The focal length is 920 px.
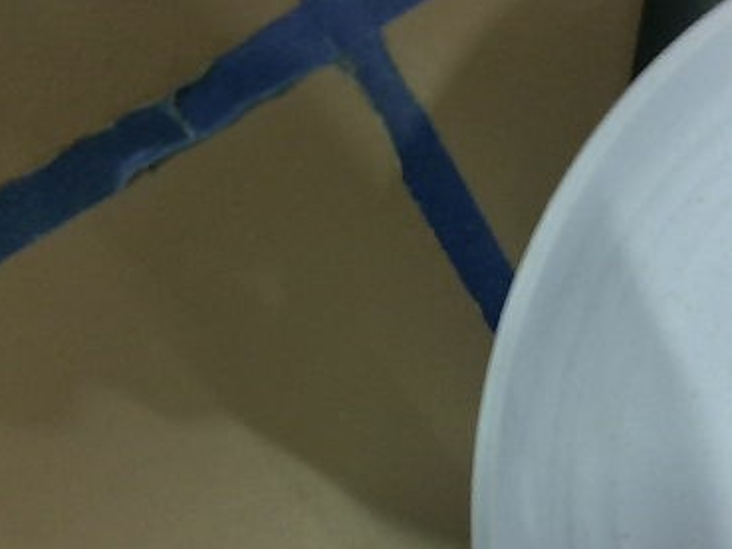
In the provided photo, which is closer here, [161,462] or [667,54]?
[667,54]

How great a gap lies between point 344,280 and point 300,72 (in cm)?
3.8

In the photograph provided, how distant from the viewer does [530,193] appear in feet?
0.573

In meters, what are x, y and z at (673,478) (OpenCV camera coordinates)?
(0.054, 0.036, 0.157)

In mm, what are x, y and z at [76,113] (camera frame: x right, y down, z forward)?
(-46, -25, 153)

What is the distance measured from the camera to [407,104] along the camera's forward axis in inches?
6.50

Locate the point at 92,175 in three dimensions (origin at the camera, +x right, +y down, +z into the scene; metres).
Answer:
(-0.044, -0.016, 0.156)

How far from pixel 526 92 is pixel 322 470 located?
8.2 centimetres

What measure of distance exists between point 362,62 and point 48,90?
0.165 feet

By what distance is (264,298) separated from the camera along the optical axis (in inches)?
6.61

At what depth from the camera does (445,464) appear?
0.185 m

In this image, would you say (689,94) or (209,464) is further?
(209,464)

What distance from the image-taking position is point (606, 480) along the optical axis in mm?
152

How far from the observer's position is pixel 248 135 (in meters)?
0.160

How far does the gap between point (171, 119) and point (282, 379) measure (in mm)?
50

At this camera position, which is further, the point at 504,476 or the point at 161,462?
the point at 161,462

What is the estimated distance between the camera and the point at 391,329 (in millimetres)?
175

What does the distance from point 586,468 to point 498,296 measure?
41 mm

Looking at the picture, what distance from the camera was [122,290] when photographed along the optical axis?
162 millimetres

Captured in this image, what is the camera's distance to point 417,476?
0.184 meters

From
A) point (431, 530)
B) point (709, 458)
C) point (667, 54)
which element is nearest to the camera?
point (667, 54)

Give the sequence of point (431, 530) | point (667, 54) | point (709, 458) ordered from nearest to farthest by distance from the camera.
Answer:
point (667, 54) → point (709, 458) → point (431, 530)

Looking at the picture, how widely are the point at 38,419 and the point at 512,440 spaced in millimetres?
82
